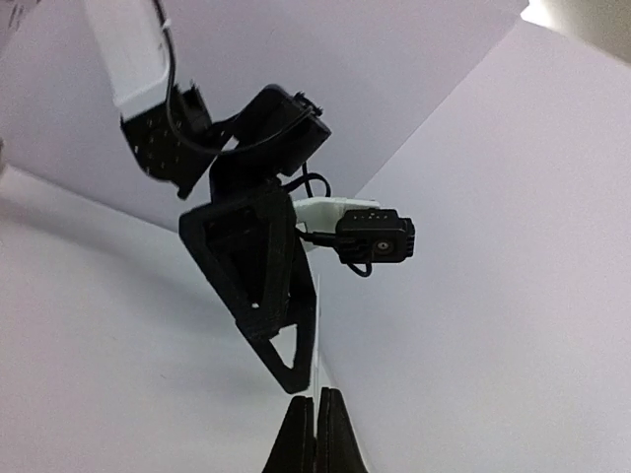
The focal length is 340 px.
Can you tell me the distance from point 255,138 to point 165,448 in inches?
14.64

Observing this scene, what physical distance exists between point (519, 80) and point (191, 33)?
66.7 centimetres

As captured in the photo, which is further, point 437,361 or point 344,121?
point 344,121

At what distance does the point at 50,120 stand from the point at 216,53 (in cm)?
32.0

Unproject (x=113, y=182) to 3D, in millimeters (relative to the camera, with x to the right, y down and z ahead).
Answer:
(-378, -106, 579)

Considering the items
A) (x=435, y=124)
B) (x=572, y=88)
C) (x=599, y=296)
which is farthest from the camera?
(x=435, y=124)

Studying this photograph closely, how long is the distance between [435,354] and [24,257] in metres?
0.708

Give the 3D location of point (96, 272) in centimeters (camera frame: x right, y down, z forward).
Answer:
(-34.1, 5.7, 47.0)

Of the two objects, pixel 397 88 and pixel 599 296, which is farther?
pixel 397 88

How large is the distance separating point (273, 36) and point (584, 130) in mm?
592

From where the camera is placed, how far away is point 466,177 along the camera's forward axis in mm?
632

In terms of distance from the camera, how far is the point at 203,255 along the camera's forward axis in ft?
0.566

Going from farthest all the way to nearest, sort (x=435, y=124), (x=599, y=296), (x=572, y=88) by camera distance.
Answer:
(x=435, y=124) → (x=572, y=88) → (x=599, y=296)

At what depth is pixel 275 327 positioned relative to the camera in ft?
0.495

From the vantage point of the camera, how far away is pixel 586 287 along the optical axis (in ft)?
1.323

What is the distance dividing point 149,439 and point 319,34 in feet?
2.259

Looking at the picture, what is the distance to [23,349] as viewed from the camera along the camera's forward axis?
0.976ft

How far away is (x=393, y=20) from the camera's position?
0.566 m

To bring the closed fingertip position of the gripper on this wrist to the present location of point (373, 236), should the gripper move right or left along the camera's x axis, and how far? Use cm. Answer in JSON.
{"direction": "right", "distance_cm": 4.5}

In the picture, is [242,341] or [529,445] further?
[242,341]

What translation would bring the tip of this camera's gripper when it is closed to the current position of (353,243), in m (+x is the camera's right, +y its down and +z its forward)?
(0.032, -0.047, 0.144)

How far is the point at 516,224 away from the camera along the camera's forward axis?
529 millimetres

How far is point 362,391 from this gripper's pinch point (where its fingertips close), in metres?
0.630

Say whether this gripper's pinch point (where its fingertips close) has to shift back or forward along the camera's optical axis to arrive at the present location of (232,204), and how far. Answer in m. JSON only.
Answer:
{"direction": "forward", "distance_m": 0.089}

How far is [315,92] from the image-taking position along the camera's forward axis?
24.49 inches

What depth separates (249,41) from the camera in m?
0.514

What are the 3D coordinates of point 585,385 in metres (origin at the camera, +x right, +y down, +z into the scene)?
(0.414, 0.223, 0.355)
